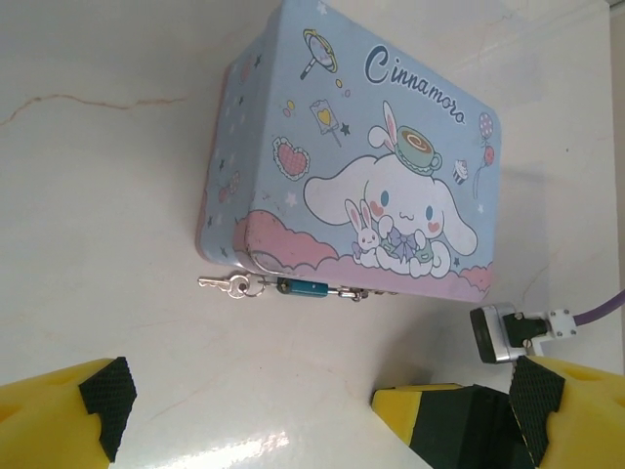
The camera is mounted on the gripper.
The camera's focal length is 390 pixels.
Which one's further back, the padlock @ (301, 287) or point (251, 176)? the padlock @ (301, 287)
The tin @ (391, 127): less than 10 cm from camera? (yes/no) no
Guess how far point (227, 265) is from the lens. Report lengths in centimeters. 21.0 cm
